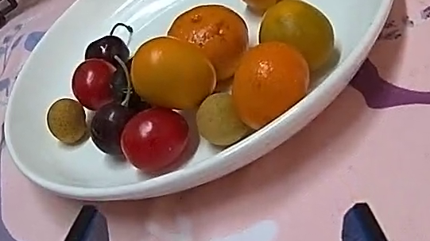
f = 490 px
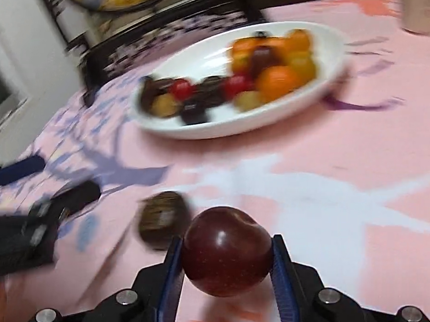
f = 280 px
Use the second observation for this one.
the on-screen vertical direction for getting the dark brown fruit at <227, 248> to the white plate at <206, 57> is up
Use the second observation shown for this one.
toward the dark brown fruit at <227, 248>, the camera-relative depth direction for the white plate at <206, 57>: closer
